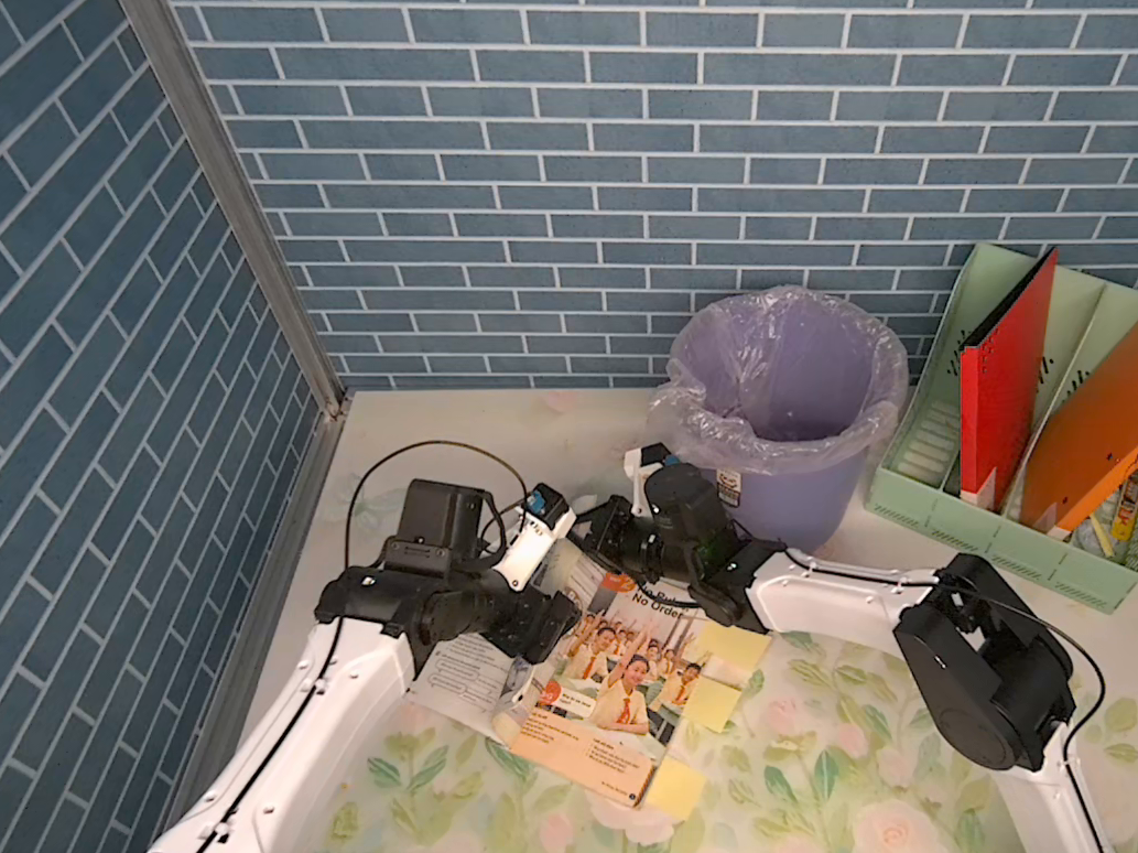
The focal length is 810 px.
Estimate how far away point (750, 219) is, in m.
1.040
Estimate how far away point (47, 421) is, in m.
0.712
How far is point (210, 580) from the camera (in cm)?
96.9
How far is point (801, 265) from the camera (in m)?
1.092
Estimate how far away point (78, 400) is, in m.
0.748
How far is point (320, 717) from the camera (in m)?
0.487
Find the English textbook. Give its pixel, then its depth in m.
(602, 709), 0.901 m
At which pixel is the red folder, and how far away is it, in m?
(1004, 375), 0.888 m
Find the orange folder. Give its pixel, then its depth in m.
(1125, 408), 0.804 m
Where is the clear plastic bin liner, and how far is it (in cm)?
(766, 380), 102.3 cm
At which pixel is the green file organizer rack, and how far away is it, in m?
(1046, 421), 1.147 m
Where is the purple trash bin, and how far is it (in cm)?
(778, 392), 104.1 cm
